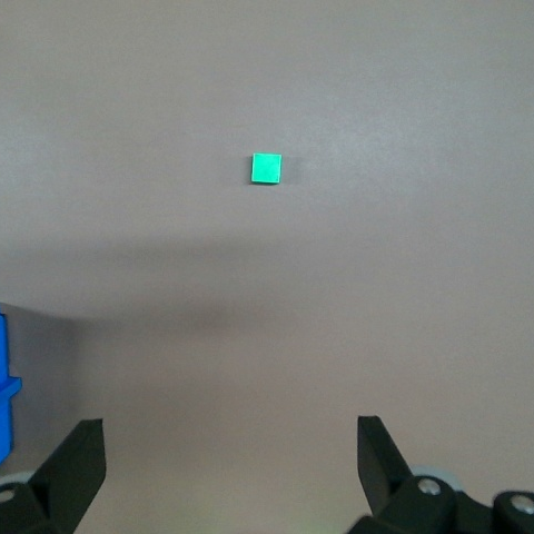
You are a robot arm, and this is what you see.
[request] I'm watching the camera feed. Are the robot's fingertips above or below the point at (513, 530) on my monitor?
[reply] above
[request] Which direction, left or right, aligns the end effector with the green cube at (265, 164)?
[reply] right
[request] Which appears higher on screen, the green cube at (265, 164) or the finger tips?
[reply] the green cube at (265, 164)
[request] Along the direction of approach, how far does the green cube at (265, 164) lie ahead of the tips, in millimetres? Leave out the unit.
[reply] 393
